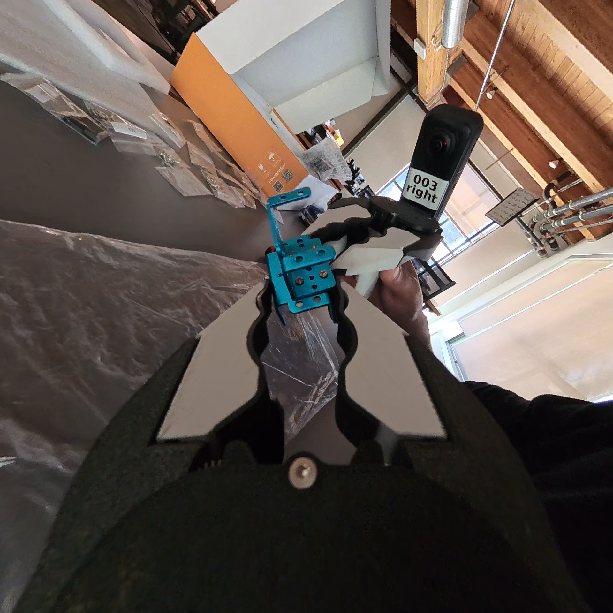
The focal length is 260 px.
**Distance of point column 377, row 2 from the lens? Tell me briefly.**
About 43.3 centimeters from the camera.

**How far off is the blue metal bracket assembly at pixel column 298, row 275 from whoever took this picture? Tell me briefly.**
The camera is 13.9 centimeters from the blue metal bracket assembly at pixel column 298, row 275.

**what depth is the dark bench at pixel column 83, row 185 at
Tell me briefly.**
It's roughly 18.0 centimeters from the lens.

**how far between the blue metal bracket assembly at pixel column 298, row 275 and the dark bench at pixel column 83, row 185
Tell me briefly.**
Approximately 17.2 centimeters.

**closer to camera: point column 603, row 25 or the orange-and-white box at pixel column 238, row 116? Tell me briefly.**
That would be the orange-and-white box at pixel column 238, row 116.

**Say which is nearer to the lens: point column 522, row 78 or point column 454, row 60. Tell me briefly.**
Point column 522, row 78, it seems.

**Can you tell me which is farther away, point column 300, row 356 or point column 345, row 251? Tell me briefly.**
It would be point column 300, row 356.

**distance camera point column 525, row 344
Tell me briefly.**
Estimated at 300.1 centimeters.

